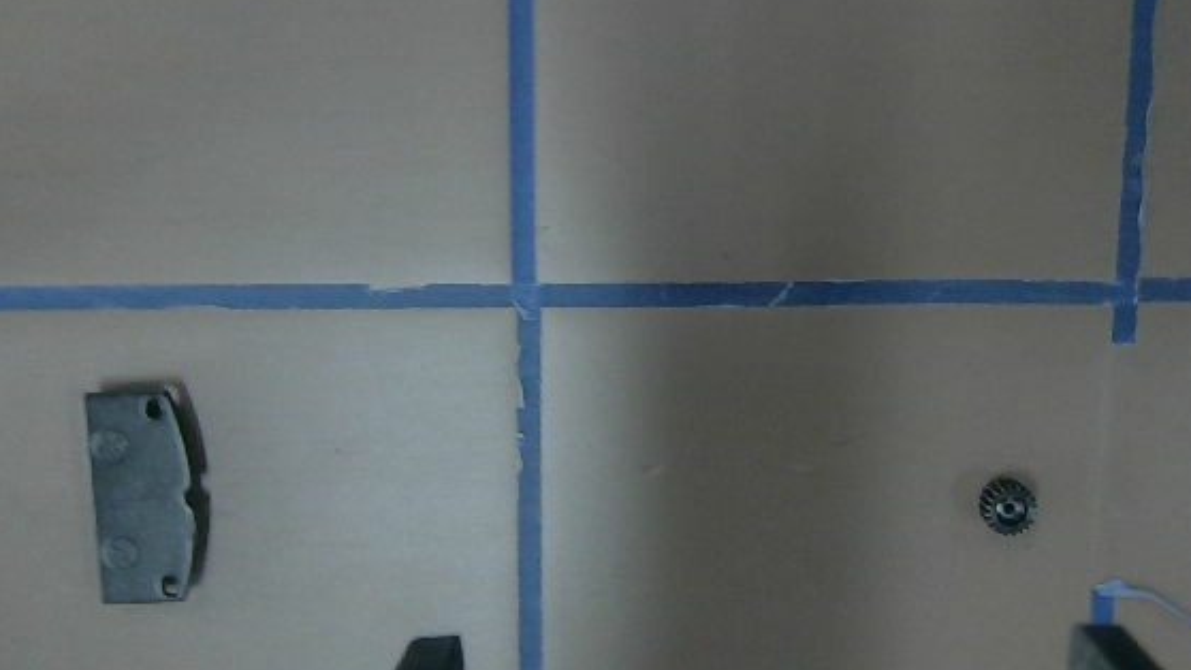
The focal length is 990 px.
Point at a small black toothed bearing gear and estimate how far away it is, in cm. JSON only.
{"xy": [1006, 498], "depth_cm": 40.6}
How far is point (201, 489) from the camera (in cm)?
40.8
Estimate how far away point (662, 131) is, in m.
0.393
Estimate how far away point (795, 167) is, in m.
0.395
